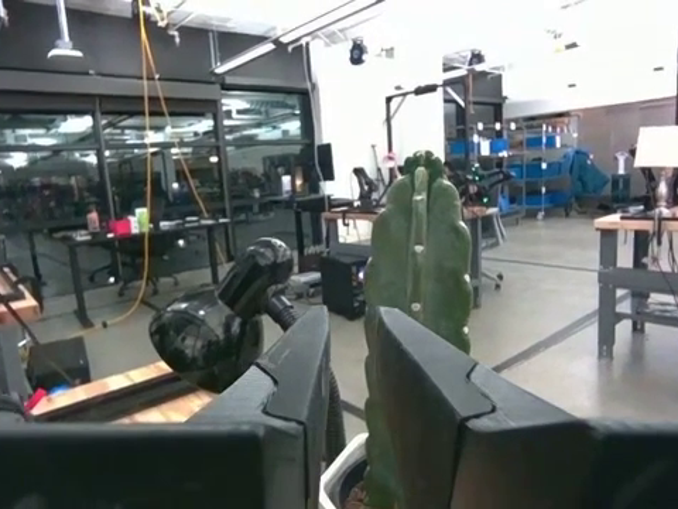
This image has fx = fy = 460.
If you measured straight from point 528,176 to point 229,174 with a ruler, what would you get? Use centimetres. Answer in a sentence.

The Euclidean distance from point 528,176 to point 229,174 measures 355 cm.

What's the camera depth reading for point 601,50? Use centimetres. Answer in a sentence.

From where the picture was taken, point 601,50 is about 503 cm away.

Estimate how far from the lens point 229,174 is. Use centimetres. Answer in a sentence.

From the viewpoint of this photo, point 229,174 is 508 cm away.

